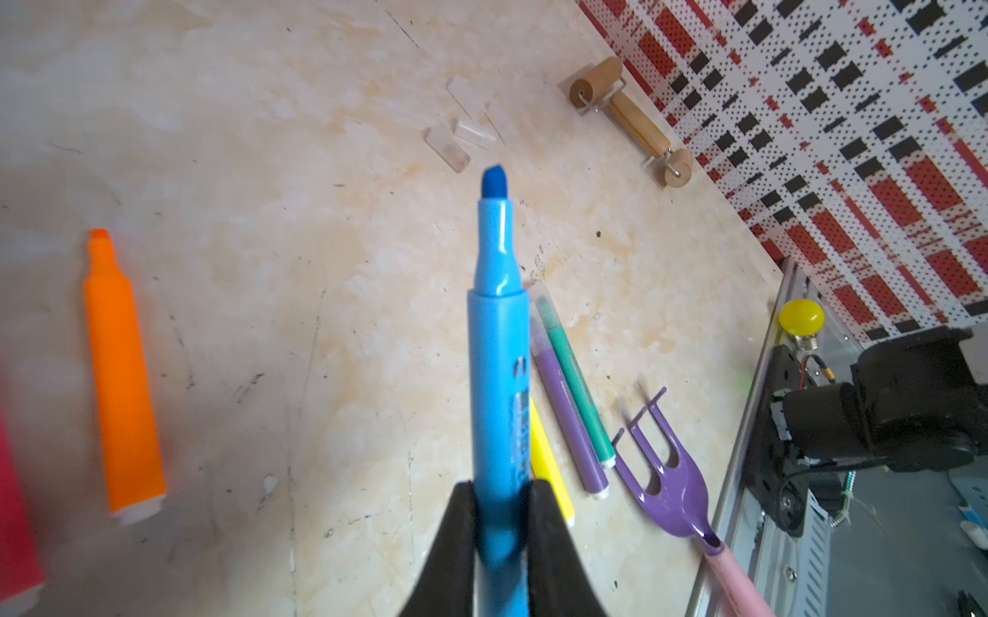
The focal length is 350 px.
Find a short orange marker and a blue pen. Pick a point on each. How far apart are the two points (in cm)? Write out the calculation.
Short orange marker: pixel (131, 453), depth ≈ 13.8 cm
Blue pen: pixel (499, 298), depth ≈ 6.8 cm
Gap across the image ≈ 15.7 cm
Depth gap = 13.8 − 6.8 = 7.0 cm
Distance = √(gap across the image² + depth gap²) = √(15.7² + 7.0²) = 17.2 cm
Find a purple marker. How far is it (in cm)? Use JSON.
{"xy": [543, 356], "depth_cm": 25.0}
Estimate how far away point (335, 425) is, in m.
0.182
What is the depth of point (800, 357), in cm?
44.2
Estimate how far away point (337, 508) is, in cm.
17.0
